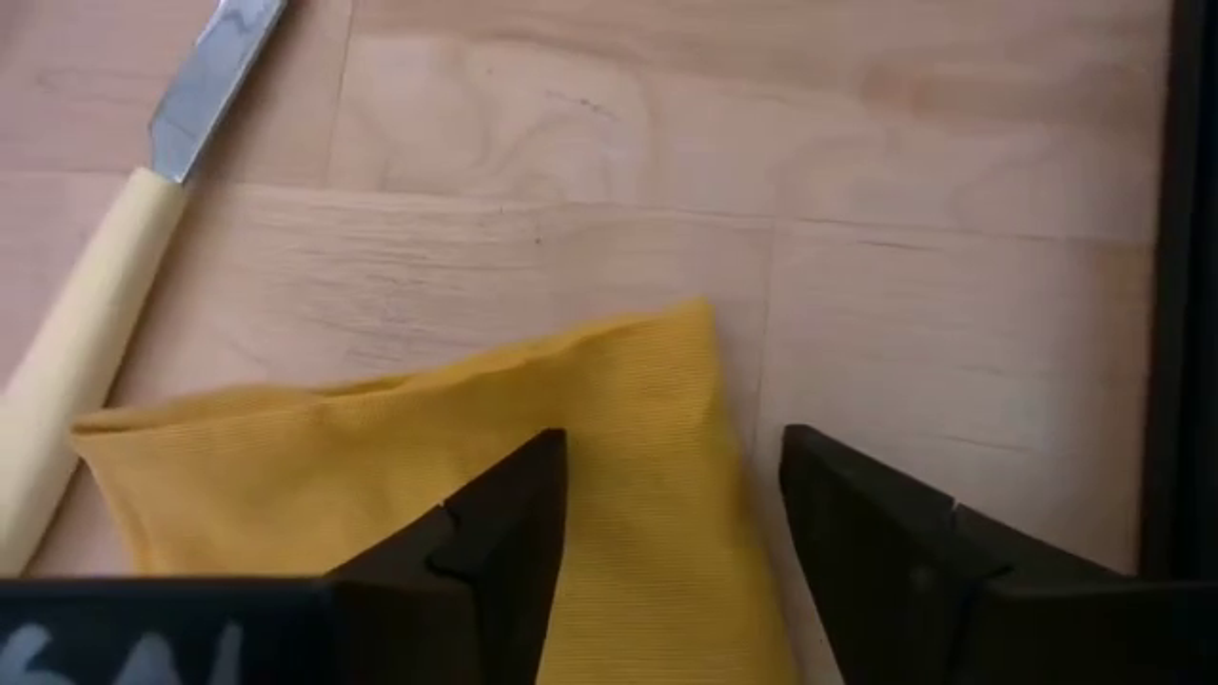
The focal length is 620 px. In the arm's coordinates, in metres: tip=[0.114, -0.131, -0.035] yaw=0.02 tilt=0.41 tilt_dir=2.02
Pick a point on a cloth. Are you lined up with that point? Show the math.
Cloth: at (259, 478)
Where the gripper would land: (671, 450)
Gap right in the image ≈ -0.070 m
Gap up in the image ≈ -0.005 m
Image right, in the arm's axes = (cos(yaw), sin(yaw)) = (cos(0.02), sin(0.02)) = (1.000, 0.020)
Image up, in the arm's axes = (-sin(yaw), cos(yaw)) = (-0.020, 1.000)
Move = gap right × image right + gap up × image up = -0.070 × (1.000, 0.020) + (-0.005) × (-0.020, 1.000) = (-0.070, -0.006) m
Goal = tip + move = (0.114, -0.131) + (-0.070, -0.006) = (0.044, -0.137) m
Length of the move = √((-0.070)² + (-0.006)²) = 0.070 m
Lined up (within 0.02 m)? 0.070 ≥ 0.02, so no
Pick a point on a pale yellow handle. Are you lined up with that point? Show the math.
Pale yellow handle: at (73, 358)
Where the gripper would land: (671, 450)
Gap right in the image ≈ -0.107 m
Gap up in the image ≈ 0.016 m
Image right, in the arm's axes = (cos(yaw), sin(yaw)) = (cos(0.02), sin(0.02)) = (1.000, 0.020)
Image up, in the arm's axes = (-sin(yaw), cos(yaw)) = (-0.020, 1.000)
Move = gap right × image right + gap up × image up = -0.107 × (1.000, 0.020) + 0.016 × (-0.020, 1.000) = (-0.107, 0.014) m
Goal = tip + move = (0.114, -0.131) + (-0.107, 0.014) = (0.007, -0.117) m
Length of the move = √((-0.107)² + 0.014²) = 0.108 m
Lined up (within 0.02 m)? 0.108 ≥ 0.02, so no
